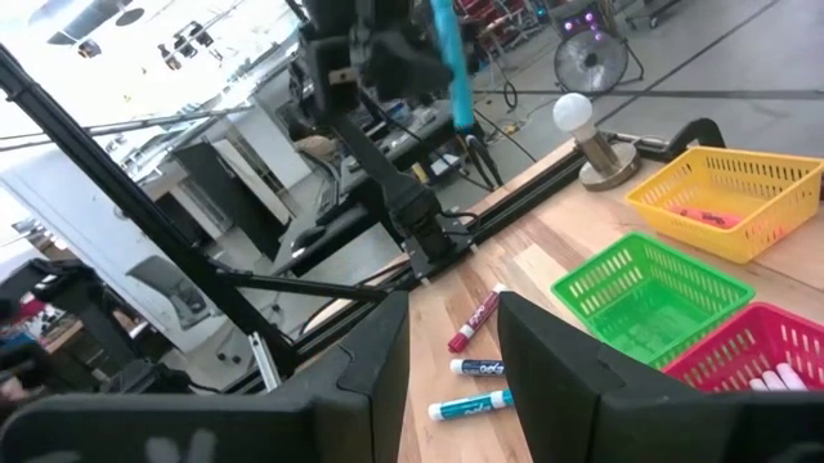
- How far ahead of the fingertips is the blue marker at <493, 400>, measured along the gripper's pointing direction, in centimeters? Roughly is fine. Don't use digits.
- twenty-five centimetres
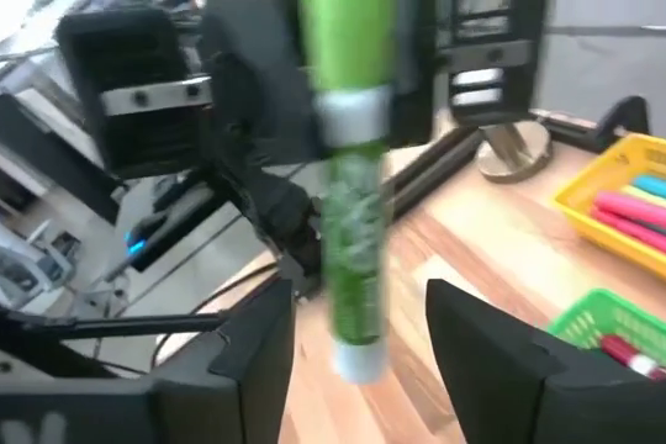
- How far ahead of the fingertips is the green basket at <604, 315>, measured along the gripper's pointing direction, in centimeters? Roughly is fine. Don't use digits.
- eighteen centimetres
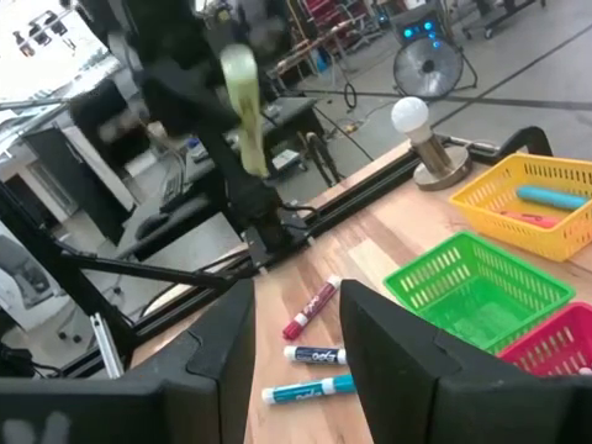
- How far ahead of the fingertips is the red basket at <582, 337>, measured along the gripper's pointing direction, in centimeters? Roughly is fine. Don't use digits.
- seventeen centimetres
